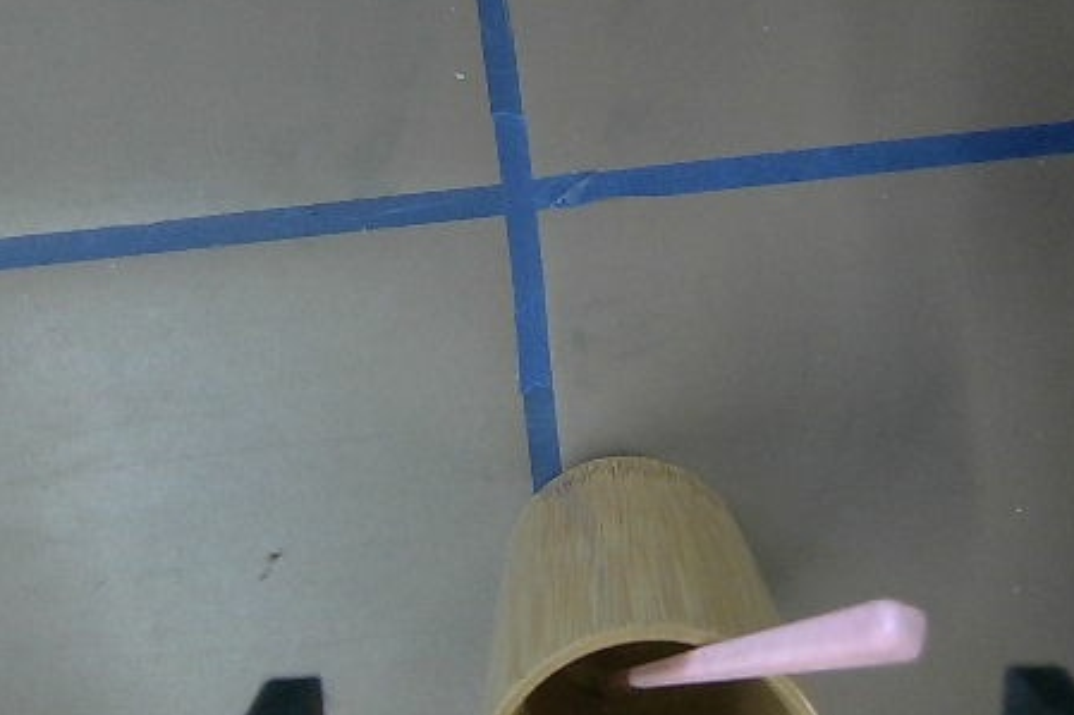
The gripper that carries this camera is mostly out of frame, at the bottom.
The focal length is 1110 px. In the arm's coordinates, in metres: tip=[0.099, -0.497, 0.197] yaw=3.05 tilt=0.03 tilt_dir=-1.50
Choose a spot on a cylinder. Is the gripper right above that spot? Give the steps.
Cylinder: pixel (630, 567)
Where the gripper would land: (616, 422)
Error right in the picture ≈ 0.001 m
Error up in the picture ≈ -0.017 m
Picture right, in the arm's axes = (cos(yaw), sin(yaw)) = (cos(3.05), sin(3.05)) = (-0.996, 0.091)
Picture up, in the arm's axes = (-sin(yaw), cos(yaw)) = (-0.091, -0.996)
Move = error right × picture right + error up × picture up = 0.001 × (-0.996, 0.091) + (-0.017) × (-0.091, -0.996) = (0.001, 0.017) m
Target = tip + move = (0.099, -0.497) + (0.001, 0.017) = (0.100, -0.480) m
Distance to move = √(0.001² + 0.017²) = 0.017 m
Lined up (within 0.02 m)? 0.017 < 0.02, so yes
